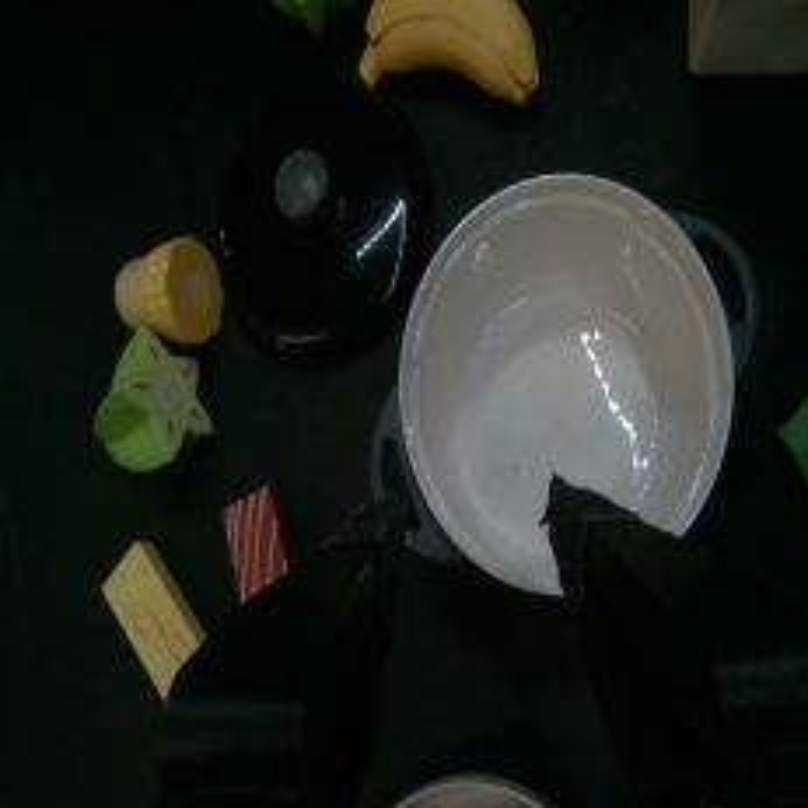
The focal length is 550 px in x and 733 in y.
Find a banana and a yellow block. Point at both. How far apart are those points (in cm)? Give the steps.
Banana: at (449, 43), depth ≈ 27.2 cm
Yellow block: at (148, 613), depth ≈ 25.5 cm
Gap in the image plane ≈ 25.2 cm
Depth gap = 27.2 - 25.5 = 1.7 cm
Total distance = sqrt(gap in the image plane^2 + depth gap^2) = sqrt(25.2^2 + 1.7^2) = 25.3 cm
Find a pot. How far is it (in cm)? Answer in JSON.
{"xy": [561, 393], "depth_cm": 25.1}
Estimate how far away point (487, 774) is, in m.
0.234
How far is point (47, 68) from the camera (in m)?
0.342
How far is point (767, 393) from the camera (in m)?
0.244
